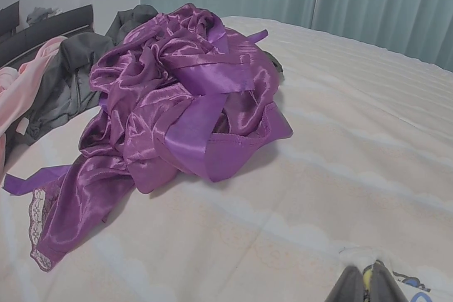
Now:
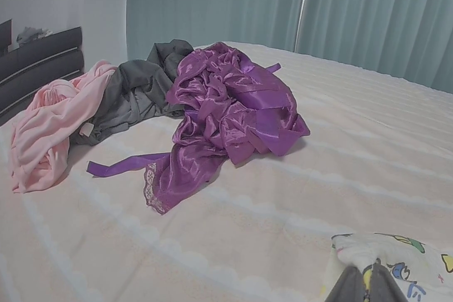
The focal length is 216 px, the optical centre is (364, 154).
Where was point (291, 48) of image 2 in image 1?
[307, 26]
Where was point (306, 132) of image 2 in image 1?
[283, 133]
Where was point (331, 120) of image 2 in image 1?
[332, 113]
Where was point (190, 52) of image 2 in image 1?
[150, 18]
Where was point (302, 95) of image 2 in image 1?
[300, 75]
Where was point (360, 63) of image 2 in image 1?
[385, 46]
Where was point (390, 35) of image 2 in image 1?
[420, 16]
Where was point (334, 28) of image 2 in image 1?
[357, 6]
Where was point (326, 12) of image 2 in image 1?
out of view
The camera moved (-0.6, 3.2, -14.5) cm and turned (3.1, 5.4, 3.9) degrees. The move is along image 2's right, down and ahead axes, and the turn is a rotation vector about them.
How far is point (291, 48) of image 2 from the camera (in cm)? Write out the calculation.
Same point in image 1: (307, 26)
Lens distortion: too large to triangulate
Estimated depth ≈ 126.5 cm
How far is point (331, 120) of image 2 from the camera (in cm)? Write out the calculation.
Same point in image 1: (332, 113)
Lens distortion: small
Without the rotation = (332, 113) rotated by (-3.1, -5.4, -3.9) degrees = (309, 127)
Shift in x = 309 - 331 = -22 px
Pixels from centre = 309 - 364 = -55 px
Depth = (focal length × move right - pixels from centre × move ahead) / shift = (216 × (-0.6) - (-55) × (-14.5)) / (-22) = (-129.6 - 797.5) / (-22) = -927.1 / (-22) = 42.1 cm
